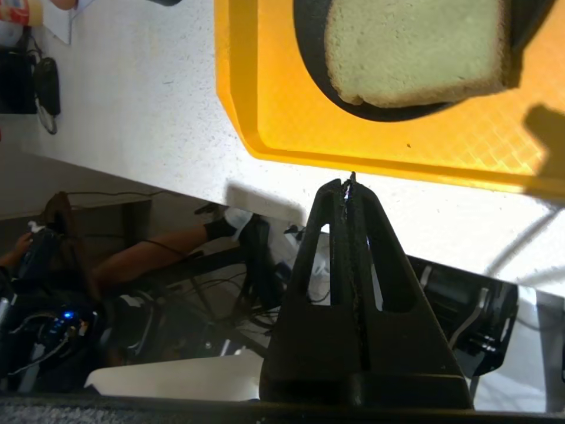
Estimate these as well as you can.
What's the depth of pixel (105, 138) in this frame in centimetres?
71.5 cm
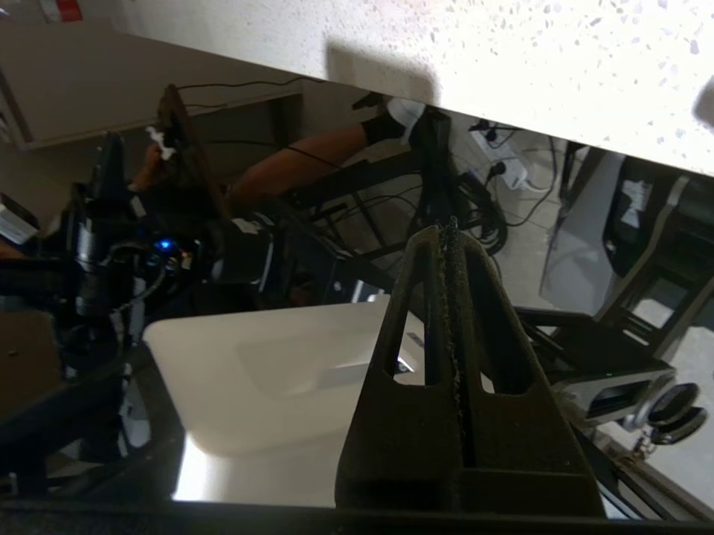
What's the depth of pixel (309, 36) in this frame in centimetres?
37.3 cm
